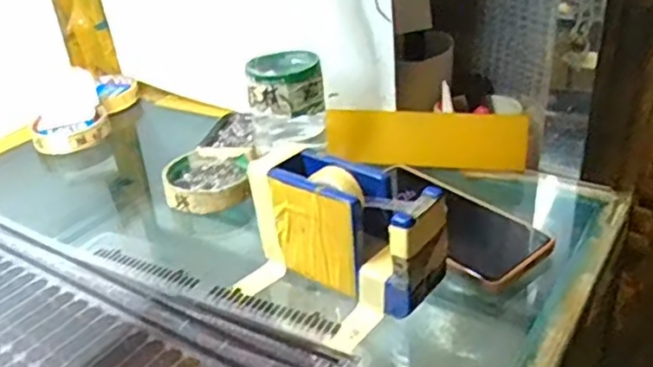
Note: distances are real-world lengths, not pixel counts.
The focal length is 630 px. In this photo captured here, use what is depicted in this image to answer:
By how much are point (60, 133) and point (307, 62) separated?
30.8cm

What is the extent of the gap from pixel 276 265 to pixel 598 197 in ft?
0.903

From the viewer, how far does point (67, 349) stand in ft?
1.367

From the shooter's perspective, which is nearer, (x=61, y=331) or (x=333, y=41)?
(x=61, y=331)

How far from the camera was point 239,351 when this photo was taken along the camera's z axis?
0.400m

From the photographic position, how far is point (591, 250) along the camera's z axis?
468 mm

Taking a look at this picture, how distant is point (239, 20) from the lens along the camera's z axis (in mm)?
692

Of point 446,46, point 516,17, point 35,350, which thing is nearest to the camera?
point 35,350

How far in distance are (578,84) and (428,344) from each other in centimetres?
28.7

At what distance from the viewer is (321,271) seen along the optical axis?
1.449ft

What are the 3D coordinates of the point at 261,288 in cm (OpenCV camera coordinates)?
(-4.9, 7.9, 47.4)

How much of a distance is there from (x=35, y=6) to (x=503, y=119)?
0.579 metres

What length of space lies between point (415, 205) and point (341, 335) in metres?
0.098

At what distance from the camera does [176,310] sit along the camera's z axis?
17.28 inches

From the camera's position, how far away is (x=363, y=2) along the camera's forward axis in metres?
0.558

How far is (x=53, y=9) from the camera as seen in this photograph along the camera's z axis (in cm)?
77.5

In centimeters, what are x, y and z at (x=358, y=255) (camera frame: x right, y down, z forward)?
(2.1, 4.7, 41.2)

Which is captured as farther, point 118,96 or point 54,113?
point 118,96

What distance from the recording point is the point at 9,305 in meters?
0.459

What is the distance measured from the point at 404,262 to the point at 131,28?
56.6 cm

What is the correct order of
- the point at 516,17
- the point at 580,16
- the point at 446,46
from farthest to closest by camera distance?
the point at 446,46, the point at 516,17, the point at 580,16

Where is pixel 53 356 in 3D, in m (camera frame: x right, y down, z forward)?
(-0.178, 0.113, 0.412)

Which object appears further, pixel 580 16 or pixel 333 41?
pixel 333 41
